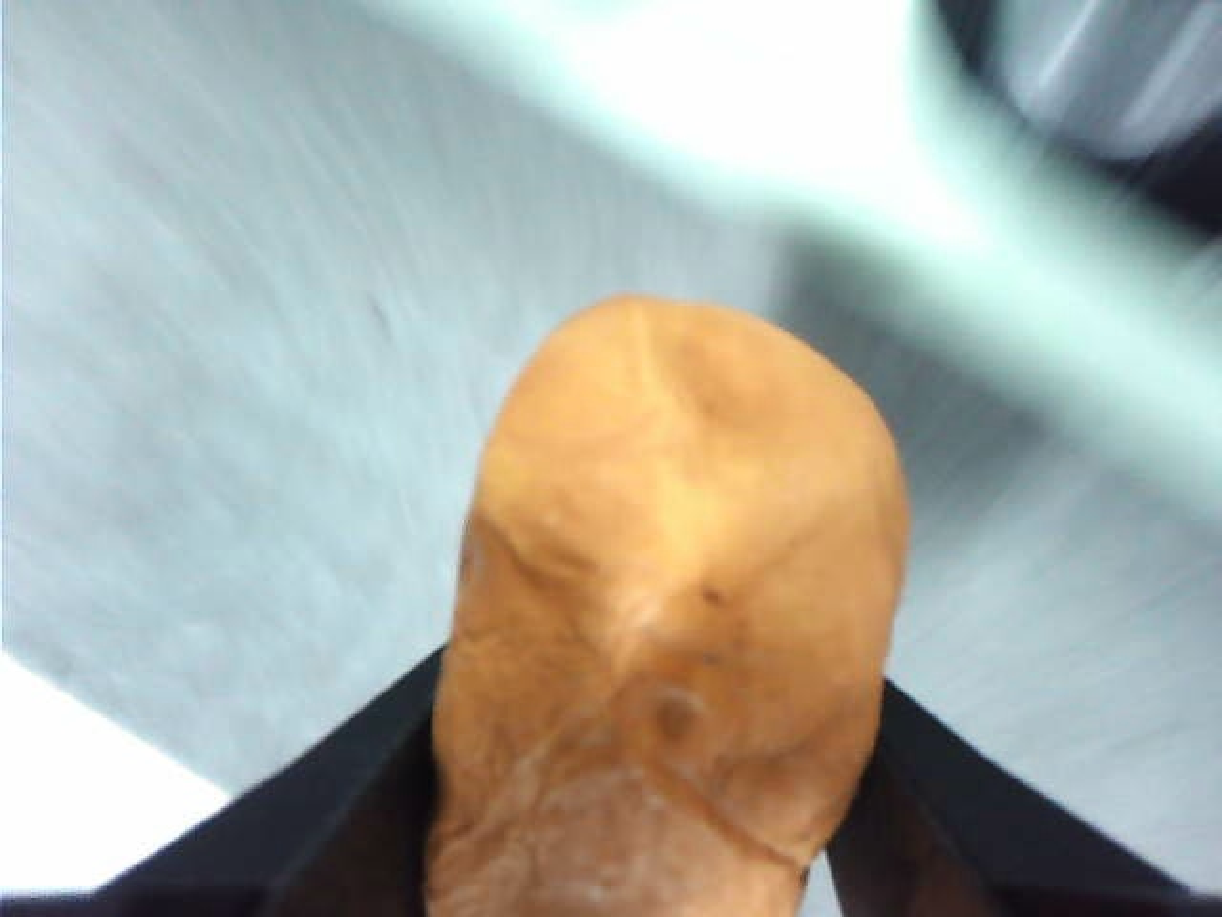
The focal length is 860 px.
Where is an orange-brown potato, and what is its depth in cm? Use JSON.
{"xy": [659, 696], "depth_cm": 8.1}
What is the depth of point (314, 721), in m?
0.240
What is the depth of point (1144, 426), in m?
0.183
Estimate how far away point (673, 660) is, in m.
0.081
